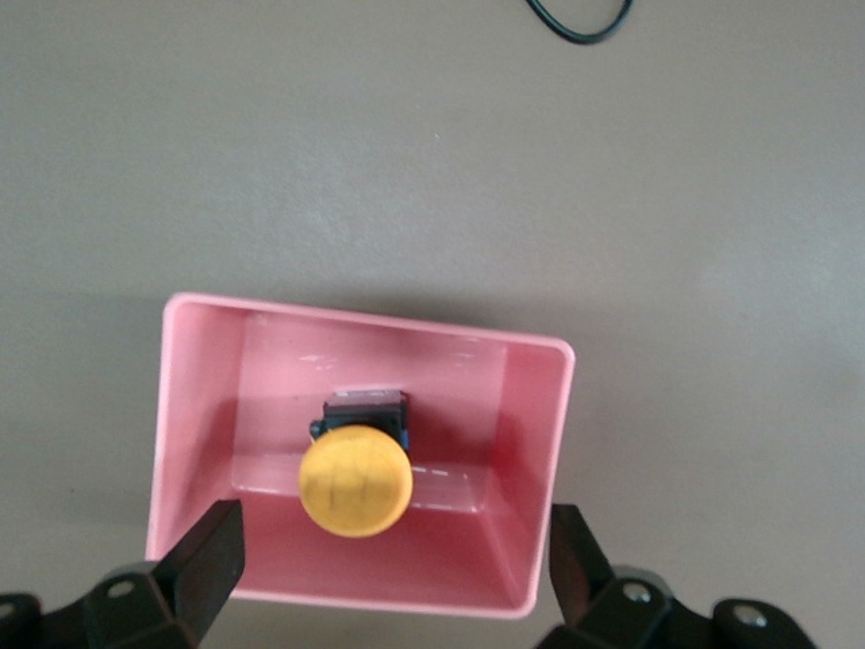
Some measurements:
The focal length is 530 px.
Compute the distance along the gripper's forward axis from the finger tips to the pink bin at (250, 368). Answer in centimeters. 9.1 cm
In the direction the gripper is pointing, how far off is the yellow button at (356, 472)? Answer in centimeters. 1.5 cm
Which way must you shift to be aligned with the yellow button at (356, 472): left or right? left
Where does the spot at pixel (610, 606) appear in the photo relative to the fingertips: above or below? below
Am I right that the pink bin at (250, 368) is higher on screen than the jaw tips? yes
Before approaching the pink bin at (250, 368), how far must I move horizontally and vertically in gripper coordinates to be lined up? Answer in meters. left: 0.077 m / up: 0.030 m
